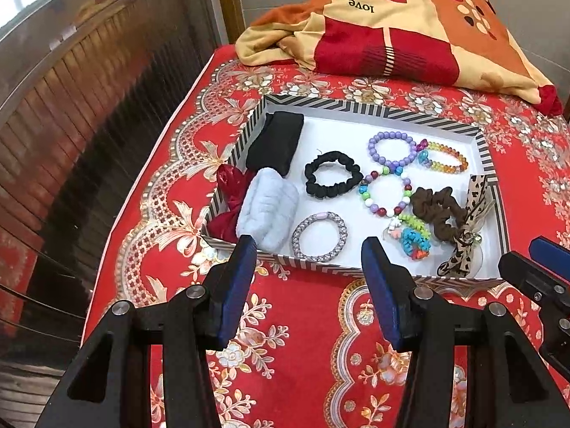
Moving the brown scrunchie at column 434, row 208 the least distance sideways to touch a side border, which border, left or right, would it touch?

right

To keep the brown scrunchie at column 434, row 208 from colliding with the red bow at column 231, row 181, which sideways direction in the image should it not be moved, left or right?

left

